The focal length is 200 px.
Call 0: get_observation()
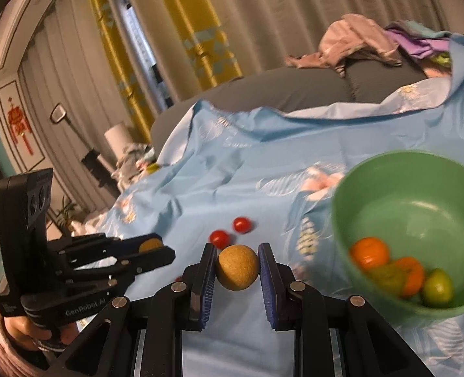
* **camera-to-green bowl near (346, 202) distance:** 19.1 centimeters
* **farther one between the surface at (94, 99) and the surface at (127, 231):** the surface at (94, 99)
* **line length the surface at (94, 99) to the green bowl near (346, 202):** 170.1 centimeters
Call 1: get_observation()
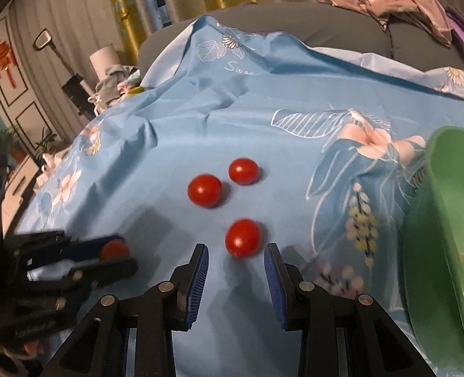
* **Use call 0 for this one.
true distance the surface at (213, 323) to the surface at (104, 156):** 169.8 centimeters
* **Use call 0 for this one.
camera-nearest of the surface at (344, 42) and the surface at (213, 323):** the surface at (213, 323)
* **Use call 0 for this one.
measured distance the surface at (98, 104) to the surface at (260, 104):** 134.1 centimeters
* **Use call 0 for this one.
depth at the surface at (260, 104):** 55.8 centimeters
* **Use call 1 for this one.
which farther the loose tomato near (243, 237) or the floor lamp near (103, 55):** the floor lamp
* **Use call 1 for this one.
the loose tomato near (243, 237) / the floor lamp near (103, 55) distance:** 122.7 centimeters
